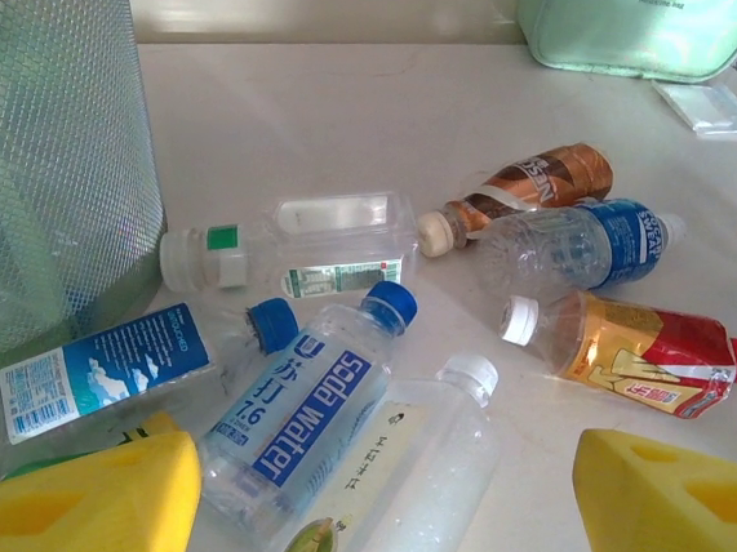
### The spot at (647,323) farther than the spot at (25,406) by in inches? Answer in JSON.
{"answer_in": 2.6}

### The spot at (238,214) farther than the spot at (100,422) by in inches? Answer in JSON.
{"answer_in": 6.0}

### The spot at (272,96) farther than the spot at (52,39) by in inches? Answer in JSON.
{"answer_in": 12.3}

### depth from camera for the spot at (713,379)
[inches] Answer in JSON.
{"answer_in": 11.3}

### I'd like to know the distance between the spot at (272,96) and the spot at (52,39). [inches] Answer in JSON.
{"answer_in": 12.8}

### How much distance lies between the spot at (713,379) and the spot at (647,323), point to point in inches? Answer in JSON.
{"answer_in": 1.8}

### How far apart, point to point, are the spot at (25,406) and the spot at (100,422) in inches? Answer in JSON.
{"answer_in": 1.3}

